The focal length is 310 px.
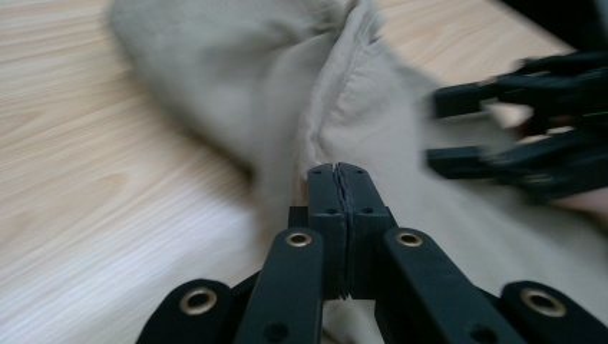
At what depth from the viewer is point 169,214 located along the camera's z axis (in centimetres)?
16.5

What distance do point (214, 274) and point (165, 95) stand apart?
0.109 m

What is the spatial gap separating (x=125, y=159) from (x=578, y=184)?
247 mm

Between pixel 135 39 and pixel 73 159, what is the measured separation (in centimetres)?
7.9

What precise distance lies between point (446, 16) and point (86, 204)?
403mm

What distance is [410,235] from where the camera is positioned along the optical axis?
0.073 metres

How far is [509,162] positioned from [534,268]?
7.0 centimetres

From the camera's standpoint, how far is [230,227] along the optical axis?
16.9 cm

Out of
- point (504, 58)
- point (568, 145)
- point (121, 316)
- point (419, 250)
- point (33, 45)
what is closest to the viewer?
point (419, 250)

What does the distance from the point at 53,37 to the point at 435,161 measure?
0.889 feet

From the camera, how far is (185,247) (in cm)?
15.8

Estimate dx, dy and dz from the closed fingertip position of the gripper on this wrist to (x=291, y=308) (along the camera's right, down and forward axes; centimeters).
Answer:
(-1.3, 1.7, -6.0)

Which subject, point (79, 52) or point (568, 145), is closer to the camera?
point (568, 145)

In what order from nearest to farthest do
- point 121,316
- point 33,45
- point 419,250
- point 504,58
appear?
point 419,250, point 121,316, point 33,45, point 504,58

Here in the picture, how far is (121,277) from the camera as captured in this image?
0.471ft

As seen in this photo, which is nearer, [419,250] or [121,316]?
[419,250]

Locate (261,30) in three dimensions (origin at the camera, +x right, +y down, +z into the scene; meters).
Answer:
(-0.027, -0.093, 0.205)

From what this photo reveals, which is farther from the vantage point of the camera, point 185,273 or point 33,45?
point 33,45

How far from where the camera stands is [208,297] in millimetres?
60

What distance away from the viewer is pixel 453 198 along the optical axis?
0.201m

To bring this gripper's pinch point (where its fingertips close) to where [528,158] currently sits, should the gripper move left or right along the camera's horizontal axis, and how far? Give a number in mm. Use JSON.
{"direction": "right", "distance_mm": 117}

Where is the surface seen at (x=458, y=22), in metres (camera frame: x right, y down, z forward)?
(0.184, -0.177, 0.364)

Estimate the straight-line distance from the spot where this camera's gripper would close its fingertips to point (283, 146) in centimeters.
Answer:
7.3

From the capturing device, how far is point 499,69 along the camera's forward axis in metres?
0.326

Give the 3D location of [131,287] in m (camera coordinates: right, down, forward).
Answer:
(-0.079, 0.054, 0.142)

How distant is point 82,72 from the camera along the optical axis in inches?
7.96

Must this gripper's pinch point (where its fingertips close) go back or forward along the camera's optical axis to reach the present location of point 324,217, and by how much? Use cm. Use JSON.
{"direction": "back", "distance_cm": 3.2}
